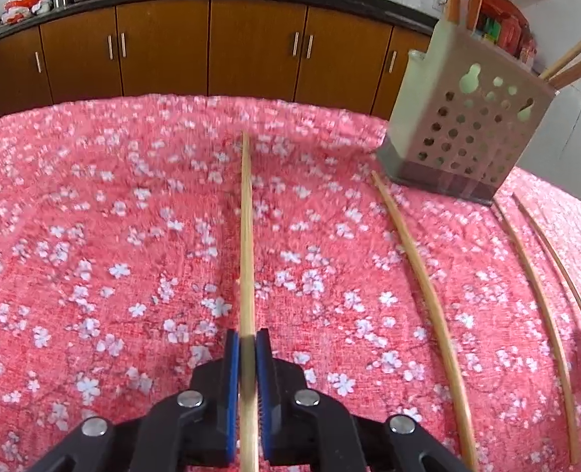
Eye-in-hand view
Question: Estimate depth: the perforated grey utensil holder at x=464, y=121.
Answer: Roughly 20.2 centimetres.

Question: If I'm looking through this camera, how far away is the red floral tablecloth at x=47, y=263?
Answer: Around 13.3 centimetres.

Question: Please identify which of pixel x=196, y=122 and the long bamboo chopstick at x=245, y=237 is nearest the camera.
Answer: The nearer one is the long bamboo chopstick at x=245, y=237.

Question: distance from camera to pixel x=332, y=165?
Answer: It's roughly 24.7 centimetres from the lens.

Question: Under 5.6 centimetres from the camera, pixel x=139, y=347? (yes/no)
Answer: No.

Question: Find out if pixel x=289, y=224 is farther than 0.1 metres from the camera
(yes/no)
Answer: Yes.

